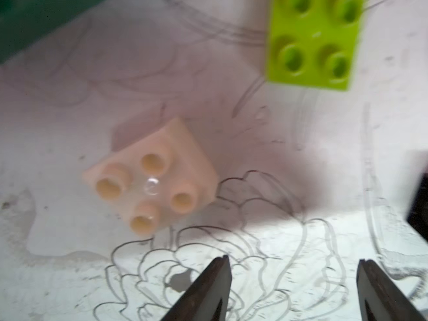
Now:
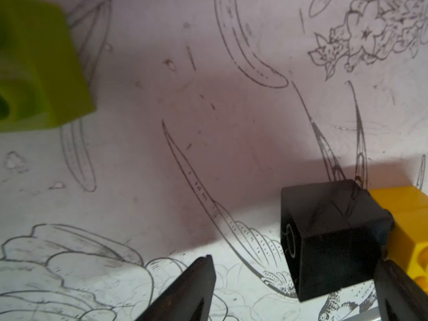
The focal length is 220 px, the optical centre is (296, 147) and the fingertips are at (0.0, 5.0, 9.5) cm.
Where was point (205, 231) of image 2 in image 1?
[357, 202]
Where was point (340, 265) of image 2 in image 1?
out of view
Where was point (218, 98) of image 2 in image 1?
[408, 92]
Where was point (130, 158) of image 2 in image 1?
[335, 128]
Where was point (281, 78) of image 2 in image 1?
out of view
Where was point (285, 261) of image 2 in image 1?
[402, 240]
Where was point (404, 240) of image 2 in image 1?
out of view
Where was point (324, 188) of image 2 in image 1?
out of view
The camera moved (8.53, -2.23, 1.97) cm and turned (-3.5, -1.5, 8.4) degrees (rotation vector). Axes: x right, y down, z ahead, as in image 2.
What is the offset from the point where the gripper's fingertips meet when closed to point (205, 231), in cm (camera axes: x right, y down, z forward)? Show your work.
Same point in image 1: (357, 202)
Lens distortion: small
Without the rotation = (357, 202) rotated by (3.5, 1.5, -8.4) degrees = (369, 179)
Shift in x = 369 − 205 = 164 px
Pixels from centre = 369 − 296 = 73 px
Depth = (focal length × move right − pixels from centre × move ahead) / shift = (220 × 8.53 − 73 × 1.97) / 164 = (1876.6 − 143.81) / 164 = 1732.79 / 164 = 10.6 cm
Right of the camera ≈ -4.4 cm
Down from the camera ≈ 3.8 cm
From the fingertips = (right, down, depth) − fingertips = (-4.4, 3.8, 10.6) − (0.0, 5.0, 9.5) = (-4.4, -1.2, 1.1) cm
Is that point where the fingertips would close? no
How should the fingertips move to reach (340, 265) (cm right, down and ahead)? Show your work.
Same point in image 1: out of view, so can't triangulate
Depth by eye ≈ 8.8 cm
Right of the camera ≈ 1.8 cm
Down from the camera ≈ 4.4 cm
From the fingertips = (right, down, depth) − fingertips = (1.8, 4.4, 8.8) − (0.0, 5.0, 9.5) = (1.8, -0.6, -0.7) cm
Is that point where the fingertips would close? yes
